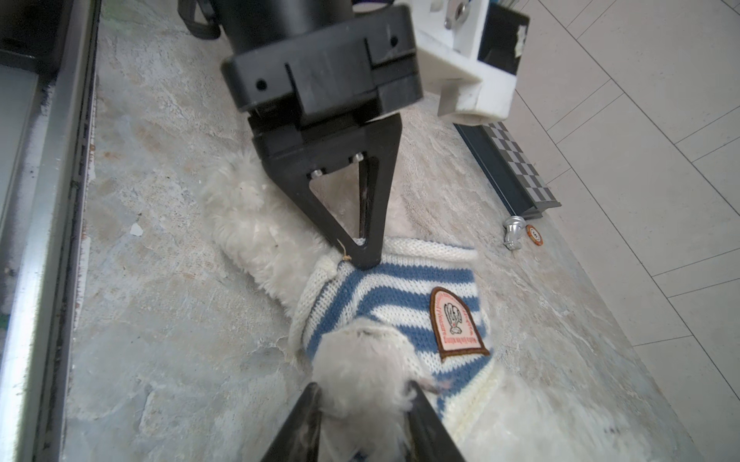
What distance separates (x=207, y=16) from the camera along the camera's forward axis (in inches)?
4.18

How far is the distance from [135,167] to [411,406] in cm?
22.4

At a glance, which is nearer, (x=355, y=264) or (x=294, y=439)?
(x=294, y=439)

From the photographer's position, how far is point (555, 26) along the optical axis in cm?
56.4

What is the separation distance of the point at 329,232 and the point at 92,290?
0.437ft

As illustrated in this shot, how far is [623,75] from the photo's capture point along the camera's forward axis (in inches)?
19.07

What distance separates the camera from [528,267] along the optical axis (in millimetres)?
401

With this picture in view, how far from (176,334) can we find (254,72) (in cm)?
14.2

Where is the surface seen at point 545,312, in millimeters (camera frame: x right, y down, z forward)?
(267, 84, 367)

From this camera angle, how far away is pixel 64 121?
174 millimetres

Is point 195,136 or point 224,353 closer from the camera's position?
point 224,353

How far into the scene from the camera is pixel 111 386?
0.130 m

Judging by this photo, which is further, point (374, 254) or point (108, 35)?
point (108, 35)

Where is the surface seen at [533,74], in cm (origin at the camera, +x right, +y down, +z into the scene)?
(40.9, -37.6, 59.9)

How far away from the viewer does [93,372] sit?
12.9 centimetres

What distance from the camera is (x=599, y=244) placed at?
0.515 metres

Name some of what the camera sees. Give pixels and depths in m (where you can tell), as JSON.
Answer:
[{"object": "furry paw", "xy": [360, 360]}, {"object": "blue-and-white striped sweater", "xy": [400, 295], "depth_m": 0.147}]

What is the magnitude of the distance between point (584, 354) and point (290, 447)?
18.31 inches
